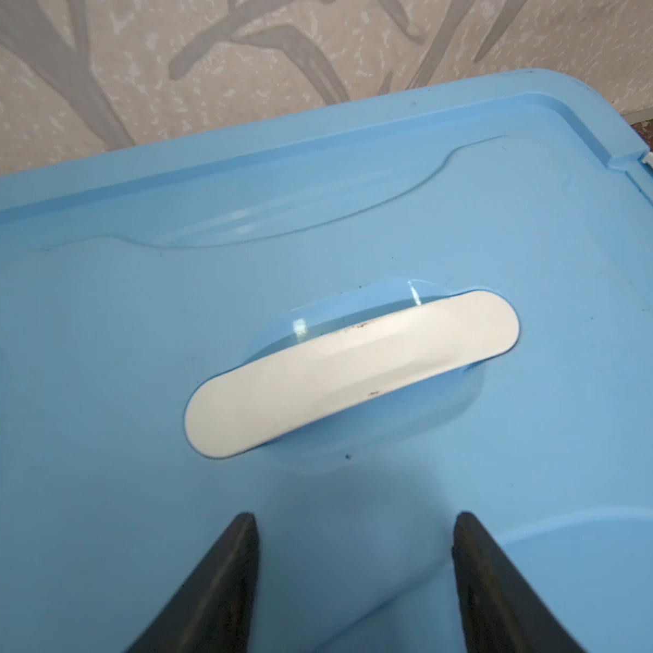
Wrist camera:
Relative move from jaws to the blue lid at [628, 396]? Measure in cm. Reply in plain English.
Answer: Roughly 9.2 centimetres to the right, 1.3 centimetres up and 3.6 centimetres forward.
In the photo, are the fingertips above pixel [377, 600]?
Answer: Yes.
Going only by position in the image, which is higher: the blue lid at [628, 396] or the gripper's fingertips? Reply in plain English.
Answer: In the image, the blue lid at [628, 396] appears higher than the gripper's fingertips.
